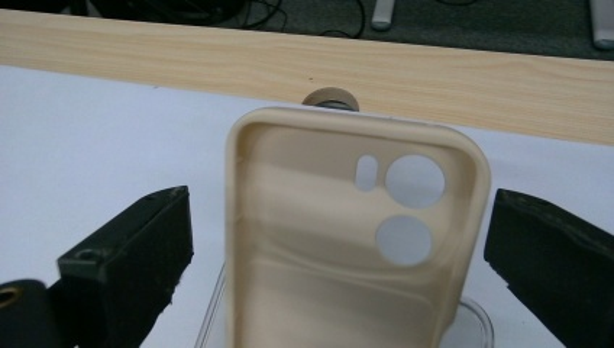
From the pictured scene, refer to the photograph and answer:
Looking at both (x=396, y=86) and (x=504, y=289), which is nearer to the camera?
(x=504, y=289)

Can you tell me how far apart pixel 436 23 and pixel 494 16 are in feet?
0.478

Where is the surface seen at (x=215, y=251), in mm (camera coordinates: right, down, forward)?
(-59, 51, 204)

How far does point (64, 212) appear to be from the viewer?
23.3cm

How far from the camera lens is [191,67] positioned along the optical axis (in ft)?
0.950

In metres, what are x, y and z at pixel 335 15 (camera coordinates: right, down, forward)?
(0.084, -0.463, 0.917)

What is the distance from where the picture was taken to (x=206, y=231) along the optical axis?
211 mm

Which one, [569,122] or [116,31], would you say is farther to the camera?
[116,31]

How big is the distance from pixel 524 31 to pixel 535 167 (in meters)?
0.804

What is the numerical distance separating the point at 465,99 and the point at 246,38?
0.667 ft

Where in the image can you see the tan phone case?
(348, 232)

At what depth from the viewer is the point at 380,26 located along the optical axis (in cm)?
86.0

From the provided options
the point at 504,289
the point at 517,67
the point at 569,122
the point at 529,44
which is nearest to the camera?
the point at 504,289

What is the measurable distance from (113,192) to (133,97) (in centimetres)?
8.6

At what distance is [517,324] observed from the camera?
0.165 m

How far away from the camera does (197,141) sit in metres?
0.241

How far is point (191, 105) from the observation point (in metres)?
0.256

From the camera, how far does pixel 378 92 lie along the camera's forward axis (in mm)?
258
